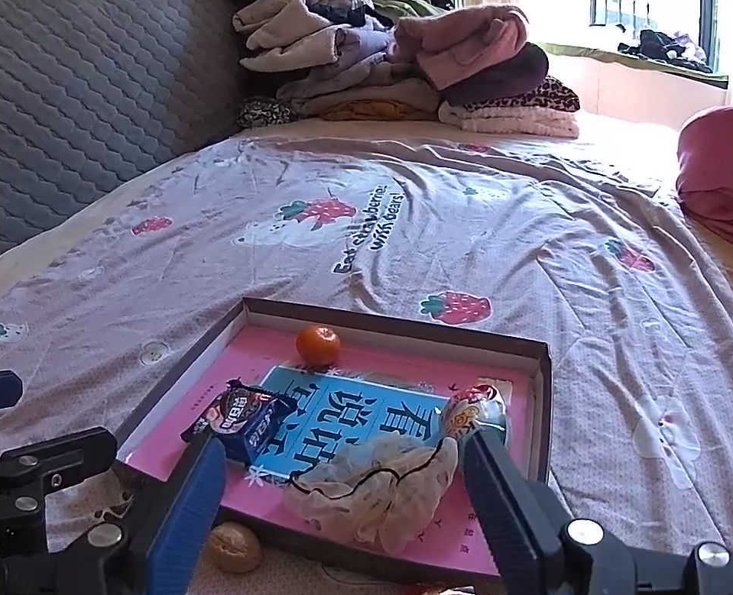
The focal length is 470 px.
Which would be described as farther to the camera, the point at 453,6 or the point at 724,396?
the point at 453,6

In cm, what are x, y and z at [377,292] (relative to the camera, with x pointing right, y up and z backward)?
(1.2, 0.5, -51.3)

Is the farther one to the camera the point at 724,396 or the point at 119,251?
the point at 119,251

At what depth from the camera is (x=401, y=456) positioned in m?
0.274

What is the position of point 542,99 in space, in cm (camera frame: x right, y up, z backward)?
(47.2, 53.2, -111.7)

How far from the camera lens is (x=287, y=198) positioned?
0.729m

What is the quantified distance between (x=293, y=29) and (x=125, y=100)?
1.736ft

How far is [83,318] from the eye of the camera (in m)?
0.484

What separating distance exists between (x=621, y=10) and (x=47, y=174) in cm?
341.7

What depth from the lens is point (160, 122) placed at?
1039 millimetres

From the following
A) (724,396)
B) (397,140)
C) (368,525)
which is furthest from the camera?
(397,140)

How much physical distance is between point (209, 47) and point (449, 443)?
4.358 feet

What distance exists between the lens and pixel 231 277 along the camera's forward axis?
545mm

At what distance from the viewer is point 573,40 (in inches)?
93.26

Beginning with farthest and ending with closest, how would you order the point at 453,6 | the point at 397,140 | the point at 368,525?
the point at 453,6, the point at 397,140, the point at 368,525

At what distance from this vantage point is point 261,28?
47.38 inches

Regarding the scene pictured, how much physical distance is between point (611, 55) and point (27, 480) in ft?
9.767

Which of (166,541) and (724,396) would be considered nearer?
(166,541)

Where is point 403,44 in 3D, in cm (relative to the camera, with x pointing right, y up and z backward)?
(10.9, 71.8, -119.2)

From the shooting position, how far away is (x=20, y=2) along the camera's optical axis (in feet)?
1.972

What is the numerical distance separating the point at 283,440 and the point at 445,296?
247 mm

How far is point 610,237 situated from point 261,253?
1.530ft

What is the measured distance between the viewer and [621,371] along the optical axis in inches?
15.17
